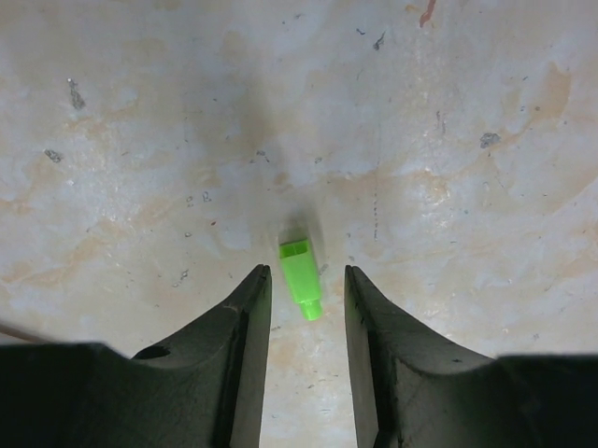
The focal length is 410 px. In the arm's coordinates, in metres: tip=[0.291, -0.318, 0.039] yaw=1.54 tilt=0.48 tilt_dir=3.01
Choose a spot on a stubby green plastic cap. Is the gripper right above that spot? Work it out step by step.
Stubby green plastic cap: pixel (296, 259)
Spot straight below the gripper: (305, 258)
Error right in the image ≈ -0.003 m
Error up in the image ≈ 0.000 m
Image right, in the arm's axes = (cos(yaw), sin(yaw)) = (cos(1.54), sin(1.54)) = (0.031, 1.000)
Image up, in the arm's axes = (-sin(yaw), cos(yaw)) = (-1.000, 0.031)
Move = error right * image right + error up * image up = -0.003 * (0.031, 1.000) + 0.000 * (-1.000, 0.031) = (0.000, -0.003) m
New position = tip + move = (0.291, -0.318) + (0.000, -0.003) = (0.291, -0.321) m
Length of the move = sqrt(0.000^2 + (-0.003)^2) = 0.003 m
Lined up (within 0.02 m)? 0.003 < 0.02, so yes
